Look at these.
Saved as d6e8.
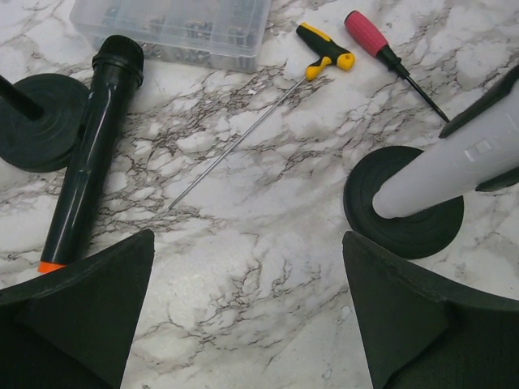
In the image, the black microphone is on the left.
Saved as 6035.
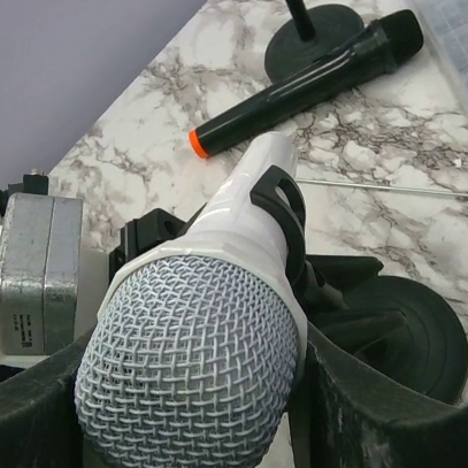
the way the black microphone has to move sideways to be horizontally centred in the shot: left.
